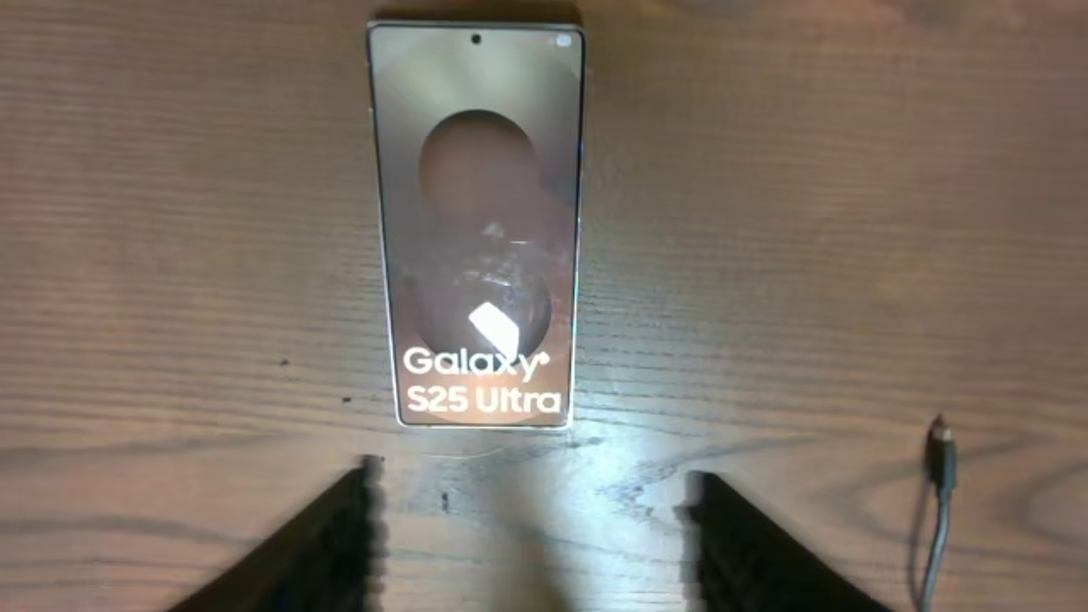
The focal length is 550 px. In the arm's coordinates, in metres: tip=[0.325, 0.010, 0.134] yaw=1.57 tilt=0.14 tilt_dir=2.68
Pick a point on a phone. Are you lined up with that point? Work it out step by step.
Phone: at (478, 84)
Going straight down, the gripper lands at: (525, 281)
Error right in the image ~ -0.017 m
Error up in the image ~ 0.073 m
Image right, in the arm's axes = (cos(yaw), sin(yaw)) = (cos(1.57), sin(1.57)) = (0.001, 1.000)
Image up, in the arm's axes = (-sin(yaw), cos(yaw)) = (-1.000, 0.001)
Move = error right * image right + error up * image up = -0.017 * (0.001, 1.000) + 0.073 * (-1.000, 0.001) = (-0.073, -0.017) m
New position = tip + move = (0.325, 0.010) + (-0.073, -0.017) = (0.252, -0.007) m
Length of the move = sqrt((-0.073)**2 + (-0.017)**2) = 0.075 m
Lined up (within 0.02 m)? 0.075 >= 0.02, so no
